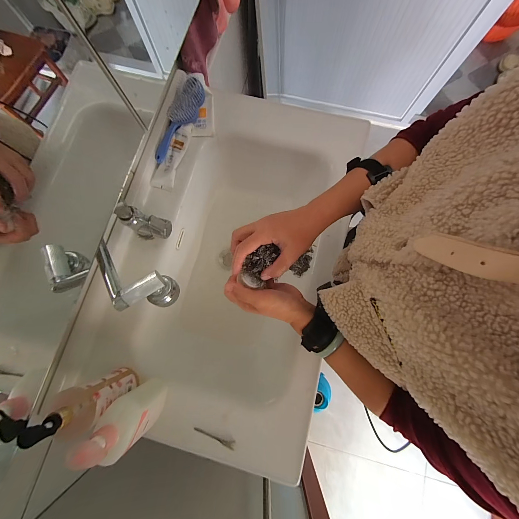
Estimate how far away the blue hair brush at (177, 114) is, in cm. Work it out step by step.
Edges: (197, 76), (158, 165)
Physical span across the view ~ 22.9 cm
Span in pixels = sqrt((197 - 158)**2 + (165 - 76)**2) = 97 px
Focal length ~ 230 px
Depth = focal length * physical span / span in pixels = 230 * 22.9 / 97 = 54.3 cm
